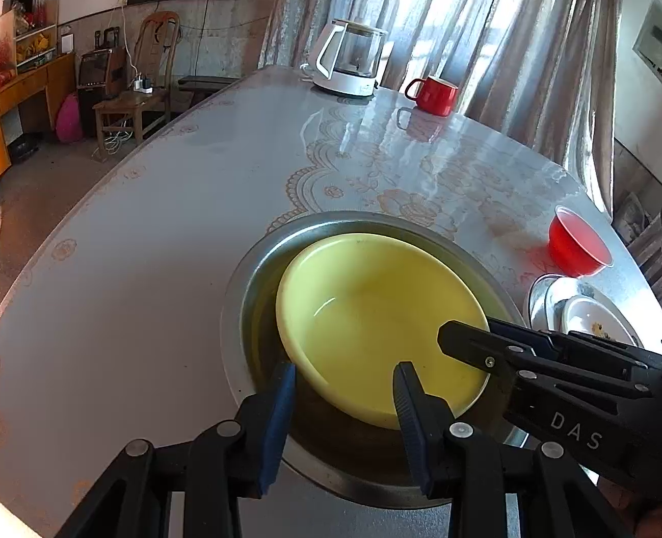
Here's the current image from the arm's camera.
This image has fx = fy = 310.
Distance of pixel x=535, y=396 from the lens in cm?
7.9
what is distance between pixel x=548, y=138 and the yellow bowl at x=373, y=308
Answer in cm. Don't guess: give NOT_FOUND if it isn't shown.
190.3
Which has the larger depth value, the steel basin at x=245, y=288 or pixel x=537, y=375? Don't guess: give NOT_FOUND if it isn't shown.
steel basin at x=245, y=288
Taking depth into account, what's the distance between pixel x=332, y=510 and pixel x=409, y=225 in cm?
18.5
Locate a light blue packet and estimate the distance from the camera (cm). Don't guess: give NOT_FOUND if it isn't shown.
NOT_FOUND
